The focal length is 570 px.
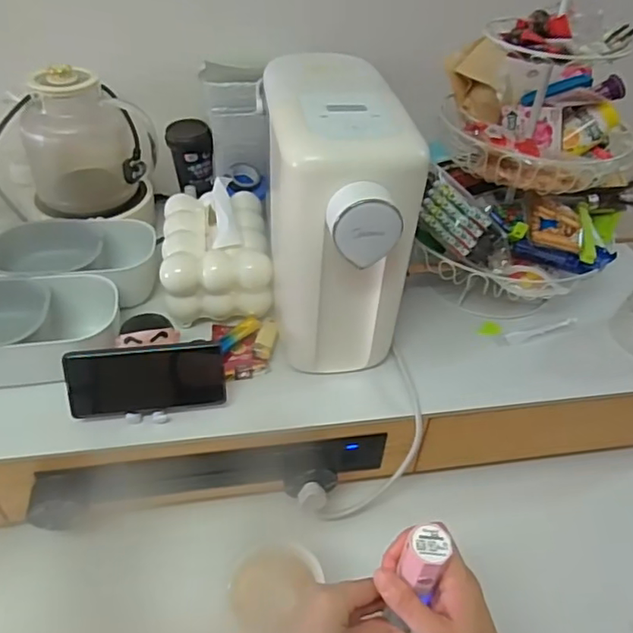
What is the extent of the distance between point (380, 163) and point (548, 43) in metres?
0.251

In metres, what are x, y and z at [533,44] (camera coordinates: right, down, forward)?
(0.229, -0.288, 0.597)

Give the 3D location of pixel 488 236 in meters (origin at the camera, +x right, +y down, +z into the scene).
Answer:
(0.205, -0.095, 0.674)

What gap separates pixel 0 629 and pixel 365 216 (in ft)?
2.247

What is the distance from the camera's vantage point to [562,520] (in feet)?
2.287

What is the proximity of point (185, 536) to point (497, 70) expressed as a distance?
2.399 feet

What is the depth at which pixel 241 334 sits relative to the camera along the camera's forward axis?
714mm

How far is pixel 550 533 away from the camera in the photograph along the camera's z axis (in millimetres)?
700

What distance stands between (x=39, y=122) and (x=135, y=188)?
0.492 feet

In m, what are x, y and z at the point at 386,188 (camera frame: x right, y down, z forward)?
(0.066, -0.121, 0.535)

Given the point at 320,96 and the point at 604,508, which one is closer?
the point at 320,96

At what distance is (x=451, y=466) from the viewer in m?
0.763

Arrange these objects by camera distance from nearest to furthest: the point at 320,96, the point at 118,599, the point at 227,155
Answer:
1. the point at 320,96
2. the point at 118,599
3. the point at 227,155

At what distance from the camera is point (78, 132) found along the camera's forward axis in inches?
30.49

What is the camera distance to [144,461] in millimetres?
660

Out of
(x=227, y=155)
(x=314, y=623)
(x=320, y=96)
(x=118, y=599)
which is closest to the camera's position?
(x=314, y=623)

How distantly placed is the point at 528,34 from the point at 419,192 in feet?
0.748

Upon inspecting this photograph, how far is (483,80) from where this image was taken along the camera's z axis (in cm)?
74.8

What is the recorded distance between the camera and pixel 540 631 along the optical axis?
2.245ft

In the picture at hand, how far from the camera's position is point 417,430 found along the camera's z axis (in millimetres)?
662

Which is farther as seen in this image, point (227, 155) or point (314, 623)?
point (227, 155)

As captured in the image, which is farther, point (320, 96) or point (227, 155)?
point (227, 155)

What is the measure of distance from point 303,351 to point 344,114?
0.264 metres
